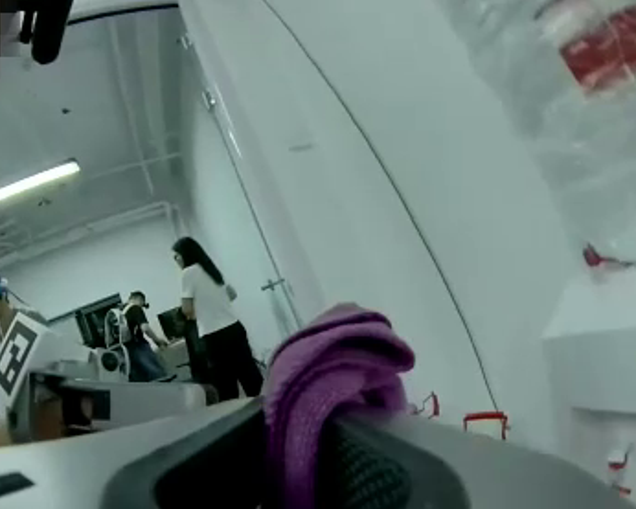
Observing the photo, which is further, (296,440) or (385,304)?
(385,304)

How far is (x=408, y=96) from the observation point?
0.585 m

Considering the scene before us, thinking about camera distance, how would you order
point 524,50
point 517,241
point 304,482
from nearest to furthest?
point 304,482
point 524,50
point 517,241

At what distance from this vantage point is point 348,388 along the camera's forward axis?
3.72 inches

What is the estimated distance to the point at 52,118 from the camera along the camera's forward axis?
2172 mm

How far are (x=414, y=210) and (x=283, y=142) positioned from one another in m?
0.505

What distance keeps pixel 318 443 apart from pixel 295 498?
0.088ft

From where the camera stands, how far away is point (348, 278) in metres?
0.903

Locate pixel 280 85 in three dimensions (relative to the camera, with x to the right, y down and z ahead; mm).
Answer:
(-133, -632, 936)

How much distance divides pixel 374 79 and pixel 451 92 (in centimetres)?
22.3

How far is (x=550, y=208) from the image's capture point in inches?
16.70

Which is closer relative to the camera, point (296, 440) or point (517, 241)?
point (296, 440)

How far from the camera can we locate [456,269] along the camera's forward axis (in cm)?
64.5

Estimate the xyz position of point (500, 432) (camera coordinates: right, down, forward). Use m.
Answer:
(0.472, 0.450, 0.573)

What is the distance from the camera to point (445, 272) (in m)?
0.675

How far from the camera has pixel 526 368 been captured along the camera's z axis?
54.2cm

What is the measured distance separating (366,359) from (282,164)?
2.904 ft
